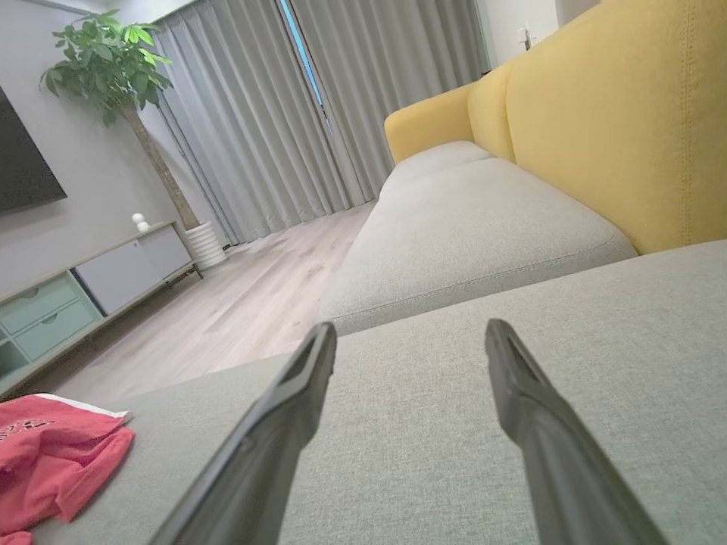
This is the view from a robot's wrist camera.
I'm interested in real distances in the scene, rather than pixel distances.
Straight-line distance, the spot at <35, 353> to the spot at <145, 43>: 7.8 ft.
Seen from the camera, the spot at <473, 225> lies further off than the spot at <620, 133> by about 0.5 ft.
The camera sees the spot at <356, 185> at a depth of 12.2 ft.
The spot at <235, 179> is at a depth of 12.7 ft.
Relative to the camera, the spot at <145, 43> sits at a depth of 10.0 ft.
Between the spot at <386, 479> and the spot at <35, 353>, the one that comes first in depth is the spot at <386, 479>.
